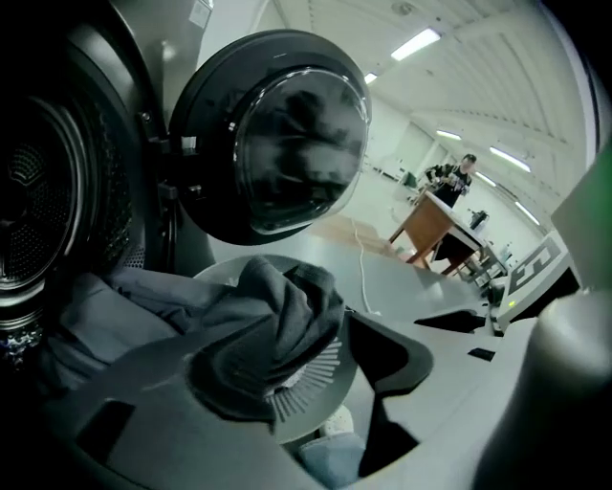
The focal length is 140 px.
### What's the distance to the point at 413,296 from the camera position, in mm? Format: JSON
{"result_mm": 748}

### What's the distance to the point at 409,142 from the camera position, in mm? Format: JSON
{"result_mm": 4159}

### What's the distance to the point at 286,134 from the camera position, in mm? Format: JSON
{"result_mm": 185}

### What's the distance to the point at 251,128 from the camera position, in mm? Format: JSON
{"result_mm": 142}

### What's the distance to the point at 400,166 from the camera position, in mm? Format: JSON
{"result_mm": 4764}

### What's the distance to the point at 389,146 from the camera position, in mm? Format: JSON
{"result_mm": 4406}

